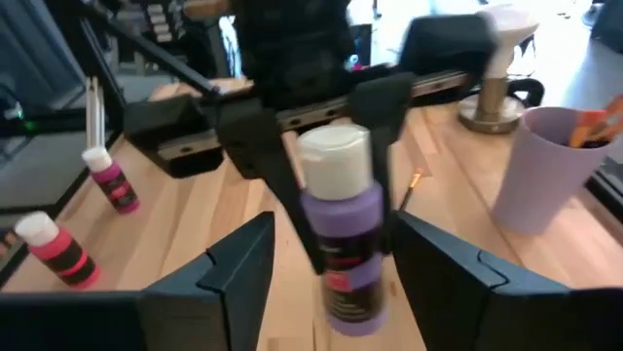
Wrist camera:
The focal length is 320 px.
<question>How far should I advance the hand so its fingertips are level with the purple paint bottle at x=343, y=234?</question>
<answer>Roughly 0.4 inches</answer>
